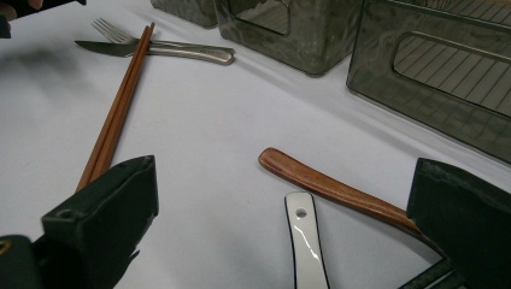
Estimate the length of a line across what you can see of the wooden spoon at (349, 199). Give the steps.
True size ~ 1.2 cm
Edges: (346, 207), (355, 189)
Apparent size = sqrt((355 - 346)**2 + (207 - 189)**2) = 20 px
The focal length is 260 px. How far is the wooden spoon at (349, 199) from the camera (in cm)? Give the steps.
Distance = focal length * true size / apparent size = 260 * 1.2 / 20 = 15.6 cm
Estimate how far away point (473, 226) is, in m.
0.063
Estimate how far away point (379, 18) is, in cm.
17.1
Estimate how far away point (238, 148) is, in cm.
19.6
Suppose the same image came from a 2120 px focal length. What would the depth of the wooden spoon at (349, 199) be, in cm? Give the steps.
Distance = focal length * true size / apparent size = 2120 * 1.2 / 20 = 127.2 cm
